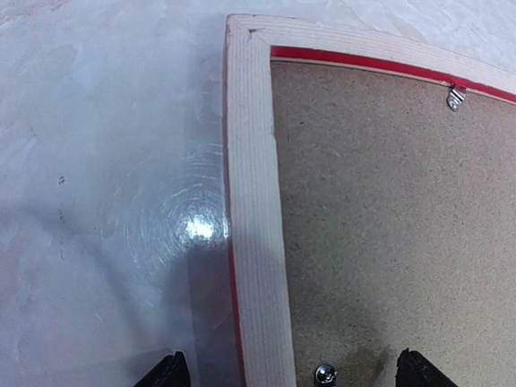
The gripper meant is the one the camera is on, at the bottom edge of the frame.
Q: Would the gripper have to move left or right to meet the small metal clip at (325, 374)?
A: right
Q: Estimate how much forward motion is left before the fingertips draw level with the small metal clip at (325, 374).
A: about 8 millimeters
